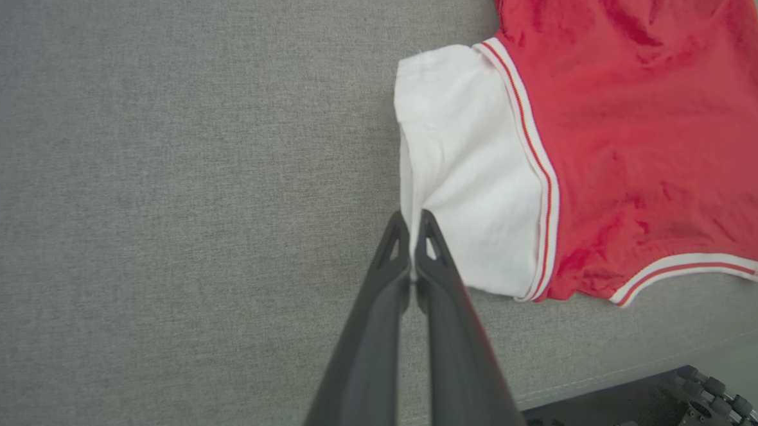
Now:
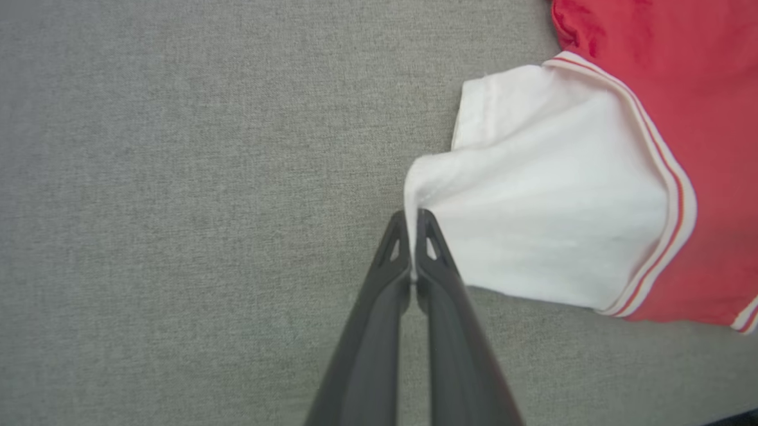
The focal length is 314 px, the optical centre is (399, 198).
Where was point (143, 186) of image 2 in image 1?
[76, 171]
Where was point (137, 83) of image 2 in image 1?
[77, 83]
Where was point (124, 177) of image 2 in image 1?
[60, 163]
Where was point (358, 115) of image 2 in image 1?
[269, 112]
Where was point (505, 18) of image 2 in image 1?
[404, 34]
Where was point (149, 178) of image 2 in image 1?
[82, 164]
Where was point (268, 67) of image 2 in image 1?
[192, 71]
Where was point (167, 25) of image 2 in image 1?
[106, 34]
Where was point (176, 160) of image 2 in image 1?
[107, 149]
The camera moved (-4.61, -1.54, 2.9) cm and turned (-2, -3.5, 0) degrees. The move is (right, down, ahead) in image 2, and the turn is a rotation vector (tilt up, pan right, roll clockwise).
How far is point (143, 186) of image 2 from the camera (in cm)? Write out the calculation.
Match in image 1: (76, 171)
Lens distortion: too large to triangulate
Estimated depth ~ 14.9 cm
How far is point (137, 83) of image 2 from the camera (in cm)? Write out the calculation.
Match in image 1: (77, 83)
Lens distortion: too large to triangulate
Estimated depth ~ 15.8 cm
